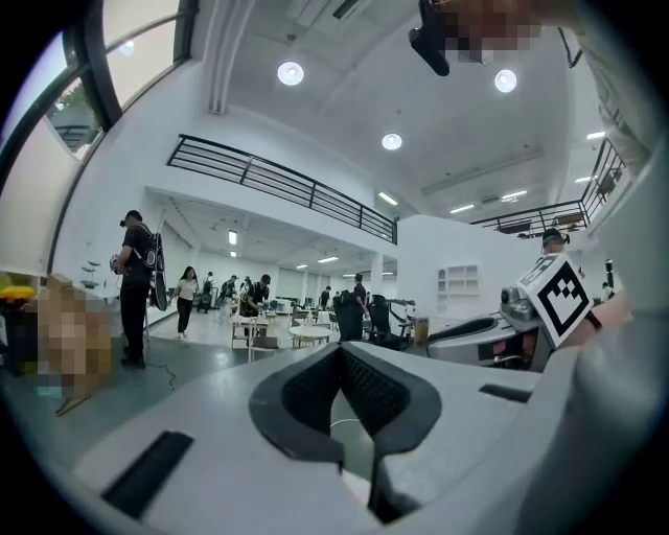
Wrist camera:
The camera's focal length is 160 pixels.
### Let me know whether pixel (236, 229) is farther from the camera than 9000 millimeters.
No.

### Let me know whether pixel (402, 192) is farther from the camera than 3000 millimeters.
Yes.

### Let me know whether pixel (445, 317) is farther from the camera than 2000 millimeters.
Yes.

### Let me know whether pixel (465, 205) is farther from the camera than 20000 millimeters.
No.

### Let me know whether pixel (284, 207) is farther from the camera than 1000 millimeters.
Yes.

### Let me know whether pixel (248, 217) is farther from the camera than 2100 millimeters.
Yes.

